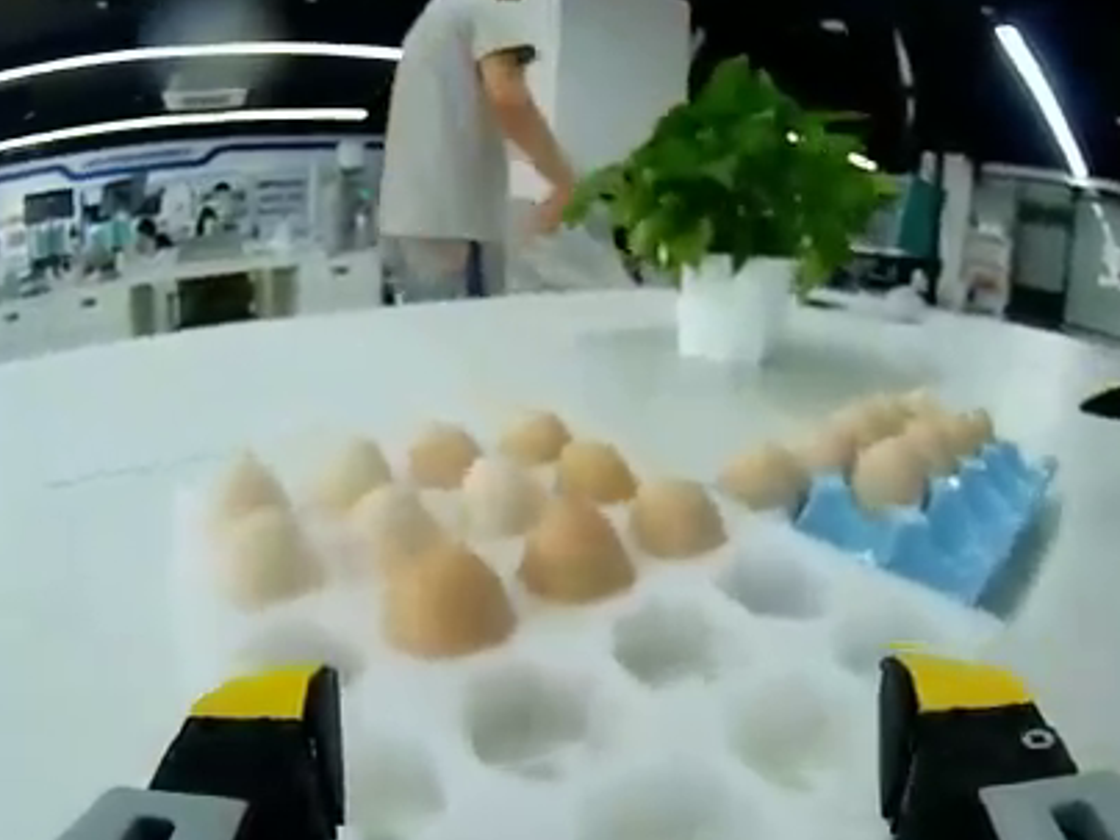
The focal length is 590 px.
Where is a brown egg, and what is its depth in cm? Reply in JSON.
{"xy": [675, 519], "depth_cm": 22.8}
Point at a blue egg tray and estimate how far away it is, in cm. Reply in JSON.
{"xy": [952, 547], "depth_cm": 23.4}
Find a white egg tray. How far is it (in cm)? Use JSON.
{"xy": [614, 838], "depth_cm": 10.9}
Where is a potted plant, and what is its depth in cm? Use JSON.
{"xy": [749, 200], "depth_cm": 56.8}
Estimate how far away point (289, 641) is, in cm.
15.5
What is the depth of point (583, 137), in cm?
326.2
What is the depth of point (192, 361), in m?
0.605
